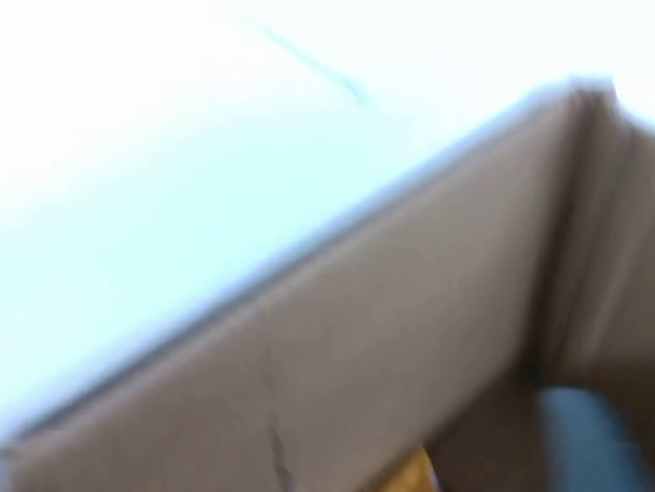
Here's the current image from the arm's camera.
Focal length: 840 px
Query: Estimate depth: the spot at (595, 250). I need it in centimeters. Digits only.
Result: 38.4
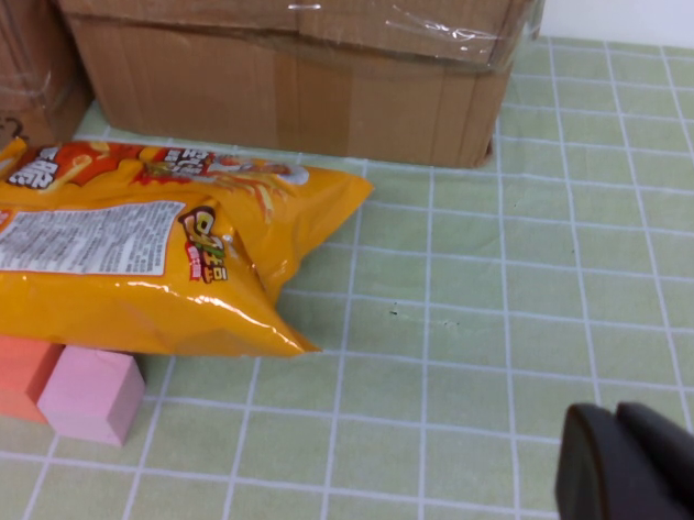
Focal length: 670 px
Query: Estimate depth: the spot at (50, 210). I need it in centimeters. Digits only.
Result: 34.0
